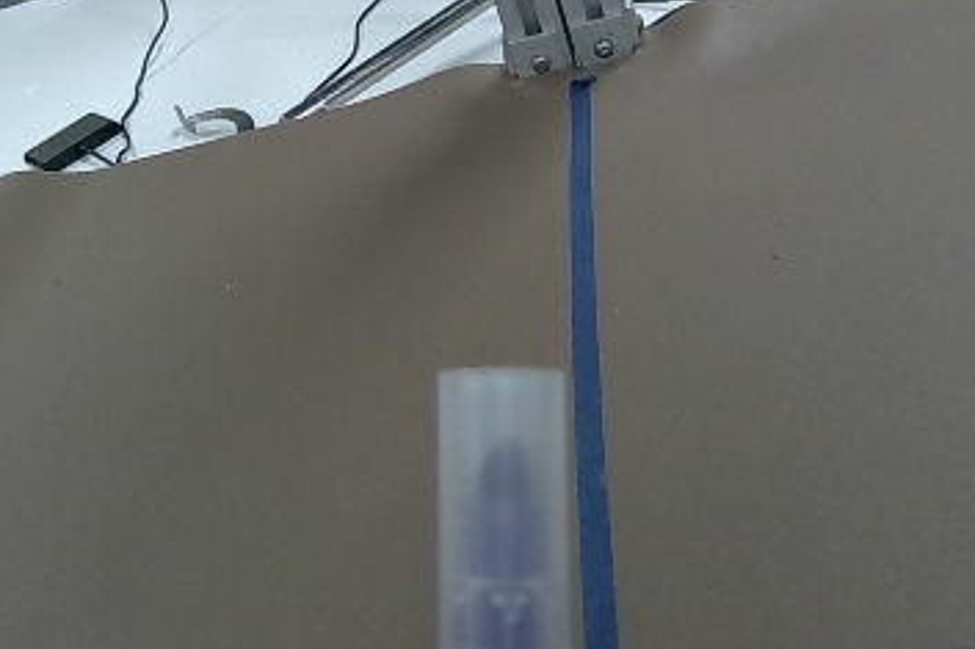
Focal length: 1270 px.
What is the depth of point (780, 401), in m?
0.42
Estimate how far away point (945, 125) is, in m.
0.52
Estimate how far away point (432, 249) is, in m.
0.57
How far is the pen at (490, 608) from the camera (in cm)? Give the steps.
True size ≈ 1.5 cm
Edges: (440, 608), (573, 608)
Apparent size = 573 − 440 = 133 px
Depth = focal length × true size ÷ apparent size = 1270 × 1.5 ÷ 133 = 14.3 cm
